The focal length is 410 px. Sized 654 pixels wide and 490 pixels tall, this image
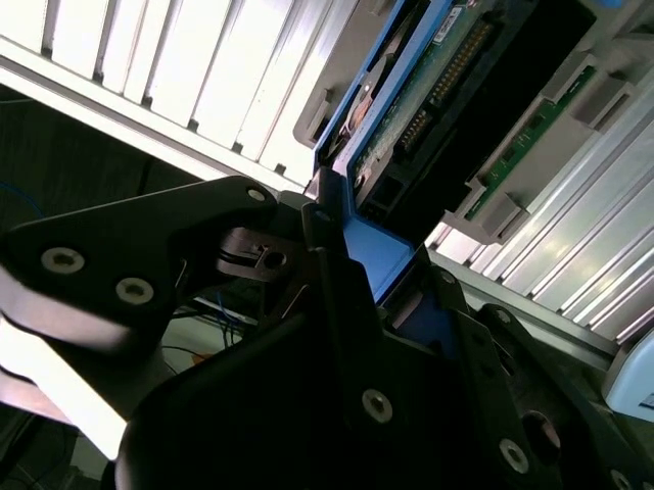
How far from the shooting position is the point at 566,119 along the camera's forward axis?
311 millimetres

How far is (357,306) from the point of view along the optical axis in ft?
0.28

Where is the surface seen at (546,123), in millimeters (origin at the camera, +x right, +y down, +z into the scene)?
(160, -87, 291)

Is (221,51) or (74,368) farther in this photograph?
(221,51)

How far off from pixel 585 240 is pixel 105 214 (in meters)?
0.40

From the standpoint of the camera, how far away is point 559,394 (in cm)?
9.3

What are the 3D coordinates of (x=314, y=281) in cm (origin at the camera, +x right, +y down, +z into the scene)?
(-0.3, 0.9, 9.0)

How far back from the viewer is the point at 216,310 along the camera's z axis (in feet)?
4.05

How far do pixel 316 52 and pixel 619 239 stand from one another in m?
0.32

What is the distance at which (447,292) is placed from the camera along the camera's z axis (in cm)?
11.3

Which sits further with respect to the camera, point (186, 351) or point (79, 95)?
point (186, 351)

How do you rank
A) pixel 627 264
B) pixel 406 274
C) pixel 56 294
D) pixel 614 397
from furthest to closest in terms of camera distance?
pixel 614 397, pixel 627 264, pixel 406 274, pixel 56 294

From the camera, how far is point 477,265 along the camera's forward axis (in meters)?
0.39

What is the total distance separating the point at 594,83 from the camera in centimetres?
29.4

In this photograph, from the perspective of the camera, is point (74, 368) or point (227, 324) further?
point (227, 324)

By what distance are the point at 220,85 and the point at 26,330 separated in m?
0.29

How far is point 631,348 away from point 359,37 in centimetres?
40.1

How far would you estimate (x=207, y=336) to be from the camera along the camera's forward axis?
1370mm

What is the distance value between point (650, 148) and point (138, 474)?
409 mm

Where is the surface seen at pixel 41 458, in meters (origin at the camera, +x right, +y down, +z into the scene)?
(-1.251, 0.953, 1.762)

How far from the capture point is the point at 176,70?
31.1 cm

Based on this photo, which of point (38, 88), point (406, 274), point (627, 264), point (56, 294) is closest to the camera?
point (56, 294)
